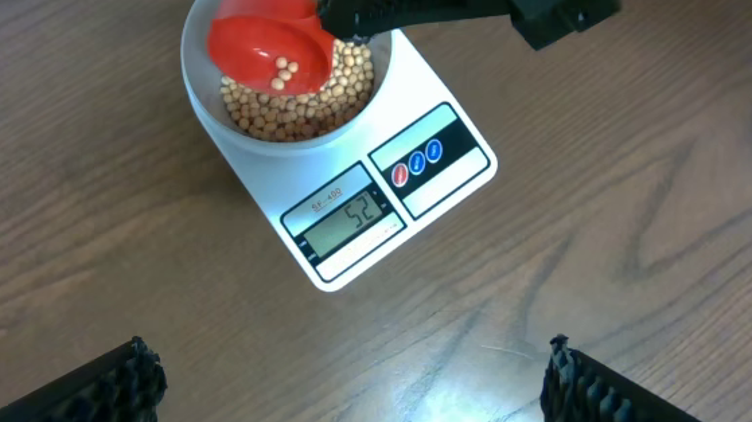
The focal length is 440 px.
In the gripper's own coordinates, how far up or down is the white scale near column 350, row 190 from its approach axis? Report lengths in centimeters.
Move the gripper 4 centimeters down.
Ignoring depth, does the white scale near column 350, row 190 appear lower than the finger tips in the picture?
No.
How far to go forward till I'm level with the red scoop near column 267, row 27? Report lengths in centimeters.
Roughly 16 centimeters ahead of the tips.
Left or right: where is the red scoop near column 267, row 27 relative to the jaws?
My answer: left.
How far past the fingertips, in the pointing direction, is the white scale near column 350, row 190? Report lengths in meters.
That'd be 0.20 meters.
